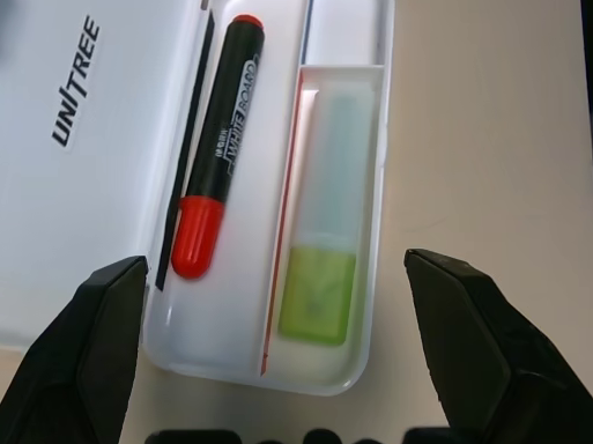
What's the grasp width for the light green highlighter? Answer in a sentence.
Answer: Measured across, the light green highlighter comes to 27 mm.
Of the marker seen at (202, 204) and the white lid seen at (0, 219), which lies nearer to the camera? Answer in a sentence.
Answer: Measured from the camera, the closer of the marker seen at (202, 204) and the white lid seen at (0, 219) is the white lid.
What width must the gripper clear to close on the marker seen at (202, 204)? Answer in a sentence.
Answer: The marker seen at (202, 204) is roughly 18 mm across.
